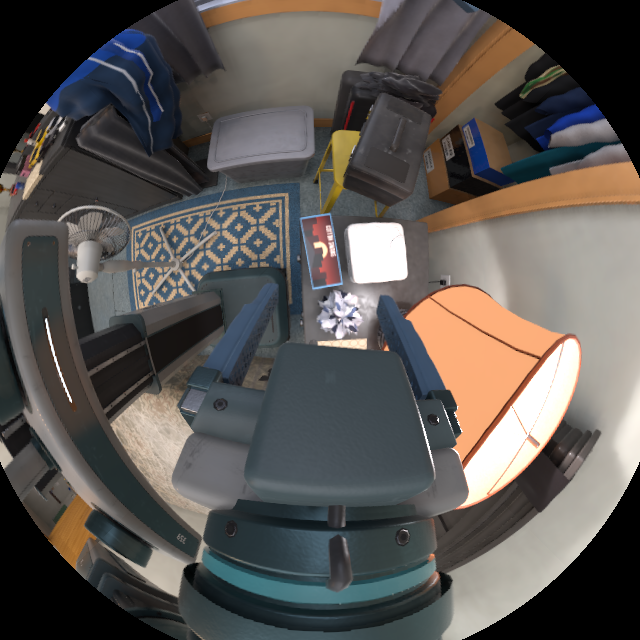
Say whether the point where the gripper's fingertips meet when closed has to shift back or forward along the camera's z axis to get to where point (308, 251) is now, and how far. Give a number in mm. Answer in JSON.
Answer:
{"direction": "forward", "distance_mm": 477}

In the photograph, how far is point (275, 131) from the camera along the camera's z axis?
2.596 feet

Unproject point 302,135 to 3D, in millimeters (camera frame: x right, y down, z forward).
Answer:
(-92, -970, 808)

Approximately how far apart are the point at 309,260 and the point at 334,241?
0.10m

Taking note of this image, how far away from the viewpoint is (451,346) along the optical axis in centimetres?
27.3

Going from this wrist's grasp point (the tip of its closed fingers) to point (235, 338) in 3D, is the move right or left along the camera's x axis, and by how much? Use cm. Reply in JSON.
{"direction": "left", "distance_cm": 4.9}

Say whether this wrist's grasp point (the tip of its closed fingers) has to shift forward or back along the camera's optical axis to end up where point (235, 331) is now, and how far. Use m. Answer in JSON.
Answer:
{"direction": "back", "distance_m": 0.064}

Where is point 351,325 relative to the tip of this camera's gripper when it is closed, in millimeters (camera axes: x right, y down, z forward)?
(95, 35, 506)

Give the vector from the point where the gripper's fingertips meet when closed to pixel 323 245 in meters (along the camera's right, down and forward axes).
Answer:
(0.004, -0.219, 0.475)

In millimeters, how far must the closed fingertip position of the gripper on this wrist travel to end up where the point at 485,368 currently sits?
218

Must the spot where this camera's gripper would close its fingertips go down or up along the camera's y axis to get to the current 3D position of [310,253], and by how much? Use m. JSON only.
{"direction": "up", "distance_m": 0.193}

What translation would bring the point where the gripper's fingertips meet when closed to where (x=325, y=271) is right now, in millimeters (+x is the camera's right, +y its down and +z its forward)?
(11, -138, 495)

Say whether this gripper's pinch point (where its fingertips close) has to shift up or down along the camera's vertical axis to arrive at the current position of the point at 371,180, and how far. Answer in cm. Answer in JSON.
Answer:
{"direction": "up", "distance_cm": 39.1}

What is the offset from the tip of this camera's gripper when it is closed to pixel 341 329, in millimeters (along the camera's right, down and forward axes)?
(65, 49, 531)

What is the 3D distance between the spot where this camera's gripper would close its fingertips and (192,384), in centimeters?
12.2

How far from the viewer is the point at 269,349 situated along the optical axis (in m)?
1.45

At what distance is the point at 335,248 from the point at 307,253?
9.1 cm

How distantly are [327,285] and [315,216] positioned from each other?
230mm

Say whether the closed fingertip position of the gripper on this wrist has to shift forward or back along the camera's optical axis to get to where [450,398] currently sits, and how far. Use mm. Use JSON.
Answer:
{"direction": "back", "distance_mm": 94}

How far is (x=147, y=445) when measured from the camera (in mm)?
973
